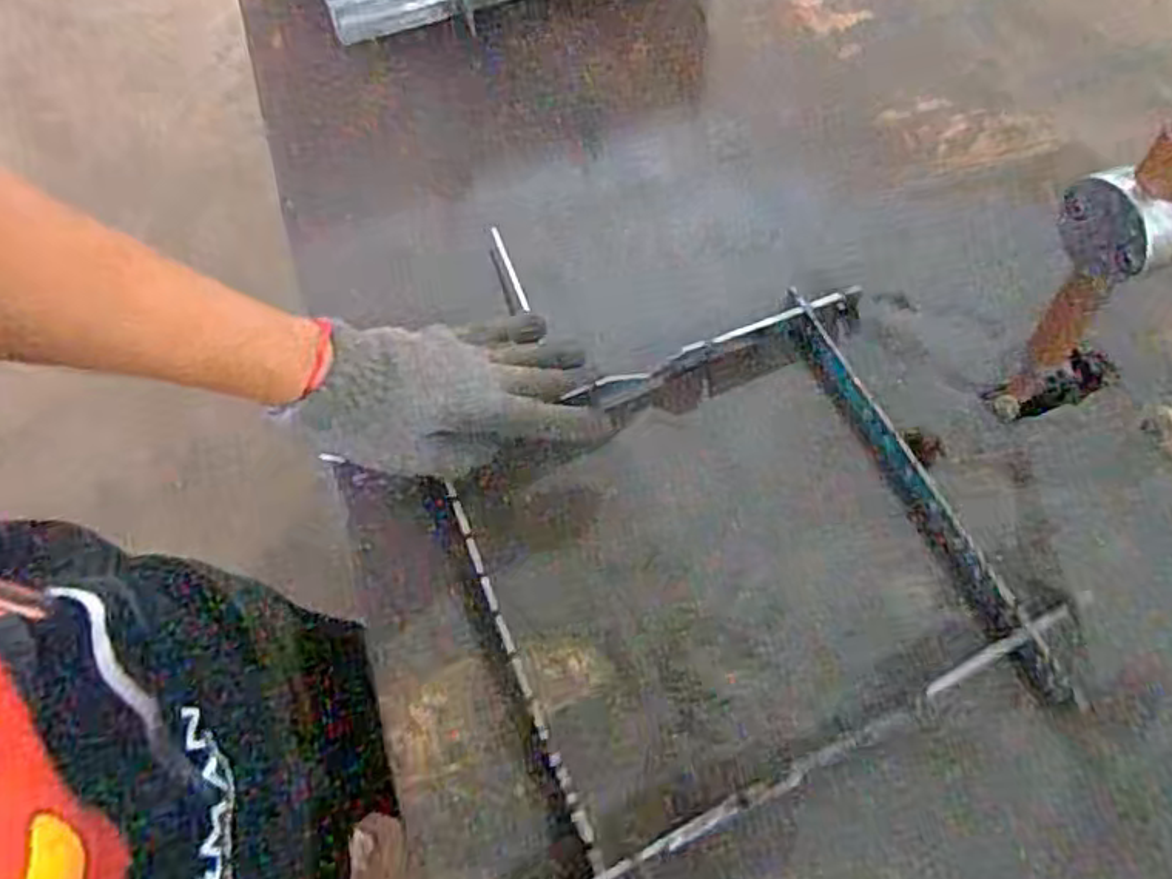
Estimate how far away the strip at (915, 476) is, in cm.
58.3
